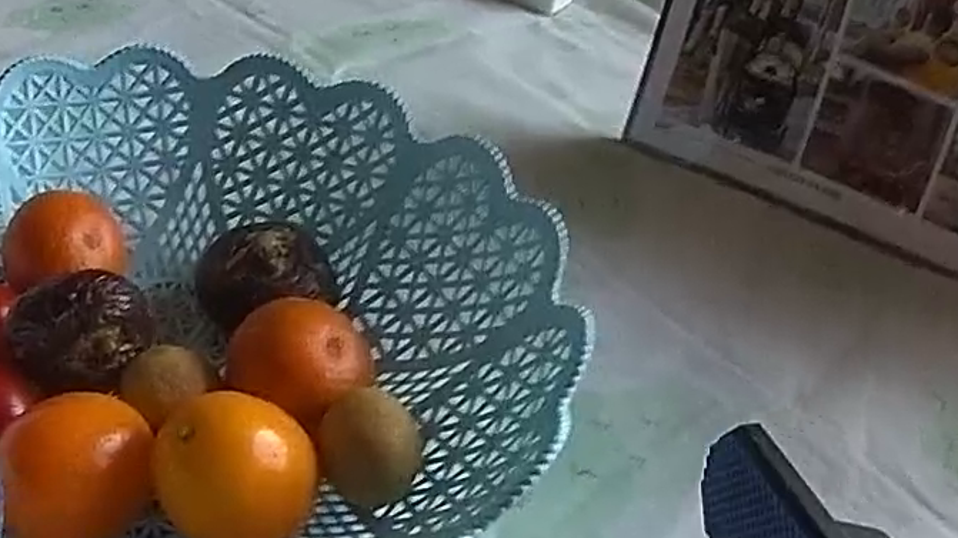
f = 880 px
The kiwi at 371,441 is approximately 2.7 cm in width.
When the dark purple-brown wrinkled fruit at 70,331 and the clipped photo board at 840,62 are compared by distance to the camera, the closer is the dark purple-brown wrinkled fruit.
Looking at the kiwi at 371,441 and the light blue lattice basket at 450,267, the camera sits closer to the kiwi.
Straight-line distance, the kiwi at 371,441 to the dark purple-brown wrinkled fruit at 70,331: 7.9 cm.
